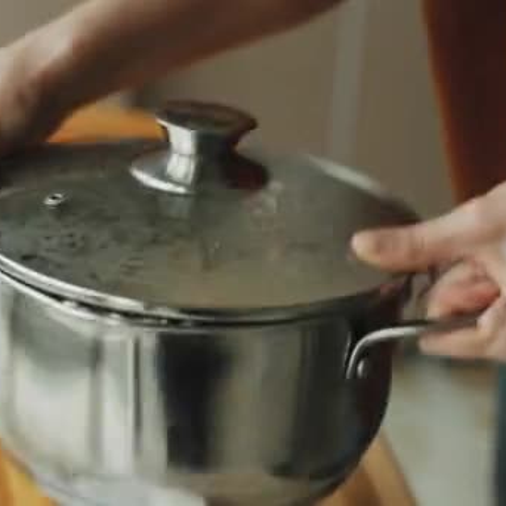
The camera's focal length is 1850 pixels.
Operator: Where along the depth axis is the pot handle at (x=404, y=333), counting from the camera?
Robot: 902 mm
Operator: Where along the depth axis is the lid knob at (x=191, y=144), counting from the camera?
Robot: 980 mm
Operator: Where along the depth axis is the pot rim at (x=164, y=314), counting from the camera?
Robot: 877 mm
Operator: Where along the depth axis is the pot lid at (x=179, y=222), counting from the camera?
Robot: 953 mm
Operator: Where along the depth axis is the spot at (x=480, y=135), counting from the camera?
Robot: 1299 mm
Operator: Where along the depth axis is the spot at (x=111, y=432), counting from the camera?
Robot: 929 mm
